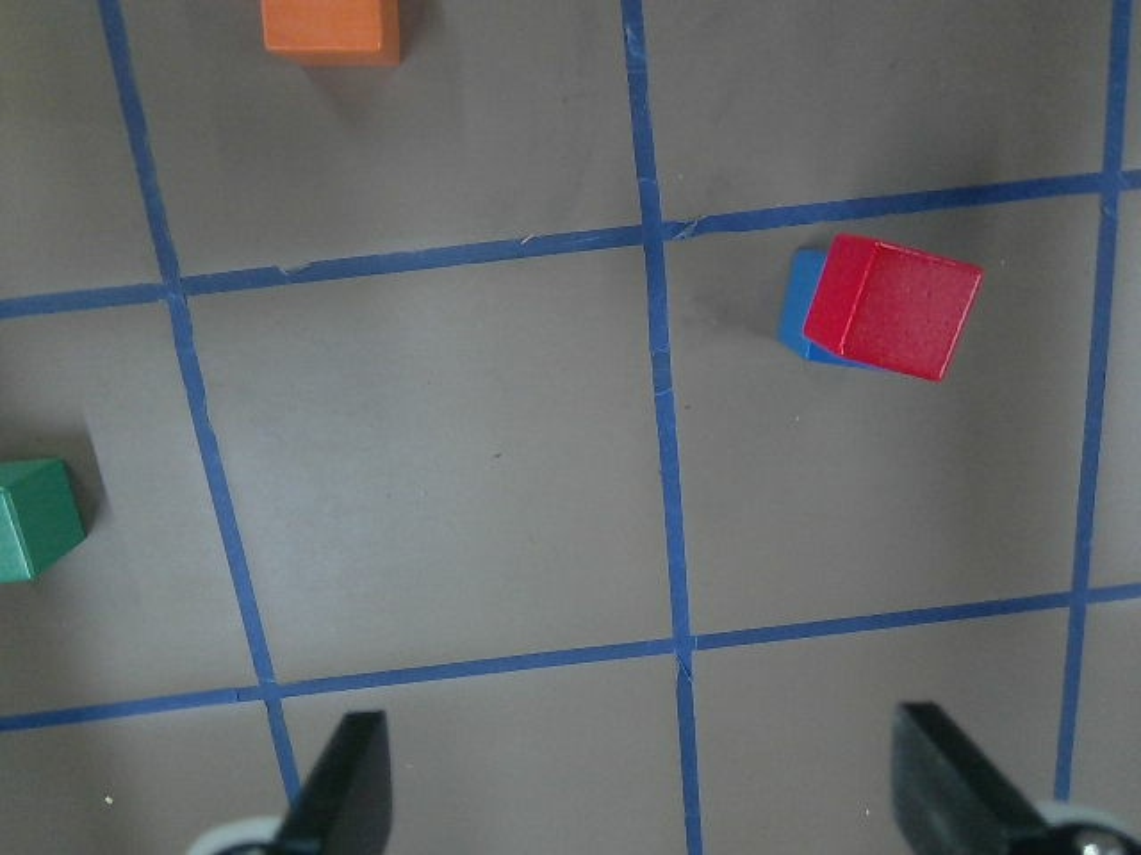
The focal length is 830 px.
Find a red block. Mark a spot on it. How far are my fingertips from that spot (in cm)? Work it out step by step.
Where the fingertips would meet: at (635, 725), depth ≈ 16.0 cm
Red block: at (888, 310), depth ≈ 34.1 cm
Forward = object depth - fingertip depth = 34.1 - 16.0 = 18.1 cm
Right of the fingertips ≈ 11.8 cm
Down from the fingertips ≈ -10.6 cm
Straight-line distance = sqrt(forward^2 + right^2 + down^2) = sqrt(18.1^2 + 11.8^2 + (-10.6)^2) = 24.1 cm
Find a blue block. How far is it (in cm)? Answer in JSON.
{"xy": [810, 259], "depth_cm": 40.4}
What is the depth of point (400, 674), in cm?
48.8
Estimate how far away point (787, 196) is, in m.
0.42
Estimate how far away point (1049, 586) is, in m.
0.49
